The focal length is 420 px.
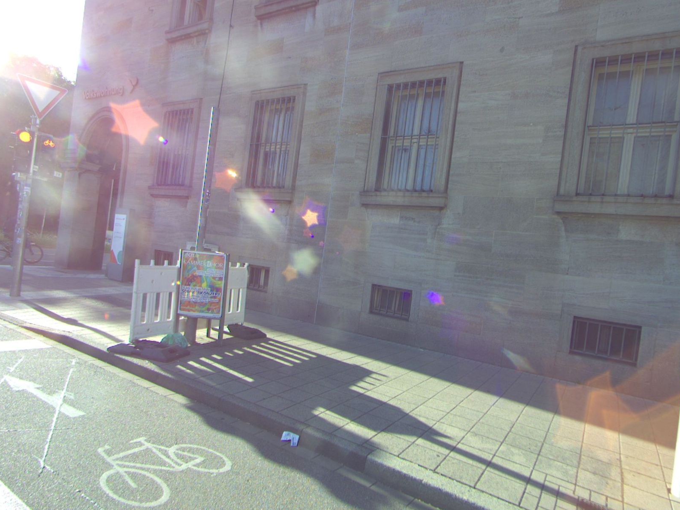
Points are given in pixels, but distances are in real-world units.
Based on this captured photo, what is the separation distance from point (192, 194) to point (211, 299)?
564cm

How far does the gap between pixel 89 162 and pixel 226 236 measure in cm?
746

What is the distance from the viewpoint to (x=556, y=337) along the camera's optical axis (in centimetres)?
601

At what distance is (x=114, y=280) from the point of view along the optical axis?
460 inches

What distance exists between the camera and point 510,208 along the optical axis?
652cm

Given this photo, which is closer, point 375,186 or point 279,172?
point 375,186

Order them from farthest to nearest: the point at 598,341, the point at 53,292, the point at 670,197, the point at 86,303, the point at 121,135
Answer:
the point at 121,135
the point at 53,292
the point at 86,303
the point at 598,341
the point at 670,197

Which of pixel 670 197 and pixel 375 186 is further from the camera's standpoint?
pixel 375 186

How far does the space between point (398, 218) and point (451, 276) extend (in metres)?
1.41

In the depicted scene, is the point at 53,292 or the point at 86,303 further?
the point at 53,292

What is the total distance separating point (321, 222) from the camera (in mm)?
8484

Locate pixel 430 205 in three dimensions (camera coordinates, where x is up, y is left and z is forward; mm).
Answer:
(817, -1550, 7134)

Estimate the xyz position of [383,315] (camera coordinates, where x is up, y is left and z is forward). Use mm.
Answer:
(-1081, -823, 7750)

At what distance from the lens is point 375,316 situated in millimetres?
7626

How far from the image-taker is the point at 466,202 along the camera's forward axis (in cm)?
693

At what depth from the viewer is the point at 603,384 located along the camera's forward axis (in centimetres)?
563

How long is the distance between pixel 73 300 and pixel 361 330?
5.99 m

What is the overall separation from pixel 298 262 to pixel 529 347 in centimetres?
464

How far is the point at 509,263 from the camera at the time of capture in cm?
645

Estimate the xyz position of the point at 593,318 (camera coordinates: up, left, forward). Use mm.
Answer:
(-861, -3586, 5786)

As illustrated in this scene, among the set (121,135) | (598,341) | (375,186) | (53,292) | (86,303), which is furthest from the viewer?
(121,135)

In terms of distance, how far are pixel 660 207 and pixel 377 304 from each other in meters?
4.58

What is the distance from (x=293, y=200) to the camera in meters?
8.90
